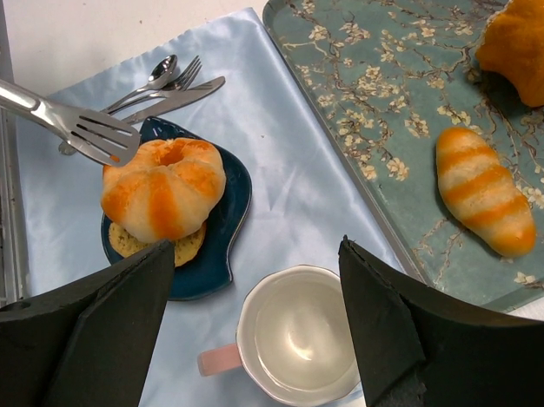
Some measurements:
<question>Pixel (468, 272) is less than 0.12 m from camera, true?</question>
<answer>no</answer>
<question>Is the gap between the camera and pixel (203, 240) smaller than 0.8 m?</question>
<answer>yes</answer>
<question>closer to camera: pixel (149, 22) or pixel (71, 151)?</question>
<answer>pixel (71, 151)</answer>
